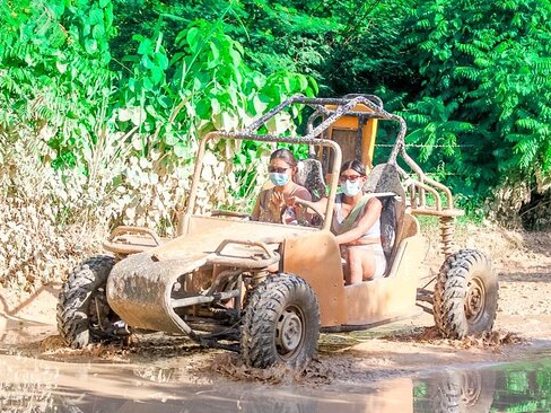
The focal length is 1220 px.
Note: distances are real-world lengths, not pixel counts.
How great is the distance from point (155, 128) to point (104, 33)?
1.06 meters

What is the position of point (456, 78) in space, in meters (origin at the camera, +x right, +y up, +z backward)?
(2.35, 1.66, -15.85)

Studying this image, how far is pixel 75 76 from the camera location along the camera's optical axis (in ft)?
35.2

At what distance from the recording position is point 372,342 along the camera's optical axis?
9.82 meters

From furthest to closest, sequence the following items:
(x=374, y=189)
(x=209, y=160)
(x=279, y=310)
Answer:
(x=209, y=160) → (x=374, y=189) → (x=279, y=310)

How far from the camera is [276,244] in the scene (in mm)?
8647

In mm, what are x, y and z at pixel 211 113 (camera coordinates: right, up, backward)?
(-614, 897, -11762)

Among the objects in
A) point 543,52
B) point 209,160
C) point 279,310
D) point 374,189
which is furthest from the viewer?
point 543,52

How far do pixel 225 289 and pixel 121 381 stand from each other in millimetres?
1131

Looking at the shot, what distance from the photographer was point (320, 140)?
29.4 ft

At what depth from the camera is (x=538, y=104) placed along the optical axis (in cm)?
1488

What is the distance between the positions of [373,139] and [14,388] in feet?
14.8

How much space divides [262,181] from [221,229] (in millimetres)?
3409

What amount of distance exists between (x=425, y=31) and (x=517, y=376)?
8399 mm

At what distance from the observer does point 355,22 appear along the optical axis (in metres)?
16.7

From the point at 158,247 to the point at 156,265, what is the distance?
0.40 meters

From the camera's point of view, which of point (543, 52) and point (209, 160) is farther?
point (543, 52)

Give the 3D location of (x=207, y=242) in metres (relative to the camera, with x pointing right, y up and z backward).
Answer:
(-0.49, -0.25, -8.70)

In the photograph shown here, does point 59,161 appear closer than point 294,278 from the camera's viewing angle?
No

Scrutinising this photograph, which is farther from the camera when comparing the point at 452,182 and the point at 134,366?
the point at 452,182

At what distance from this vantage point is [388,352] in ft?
30.7

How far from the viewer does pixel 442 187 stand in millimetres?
10521

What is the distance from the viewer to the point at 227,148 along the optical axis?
11925 millimetres
